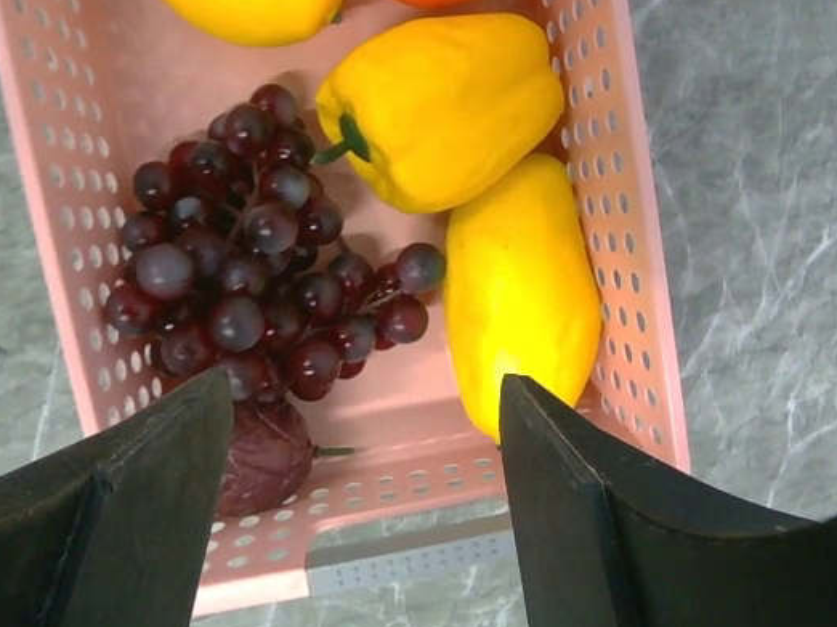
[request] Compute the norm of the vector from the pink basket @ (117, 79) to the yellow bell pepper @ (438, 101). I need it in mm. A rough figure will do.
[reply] Roughly 151 mm in a straight line.
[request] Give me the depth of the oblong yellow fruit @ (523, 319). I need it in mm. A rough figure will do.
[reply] It's roughly 272 mm from the lens.
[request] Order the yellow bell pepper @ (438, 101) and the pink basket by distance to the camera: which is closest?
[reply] The closer one is the yellow bell pepper.
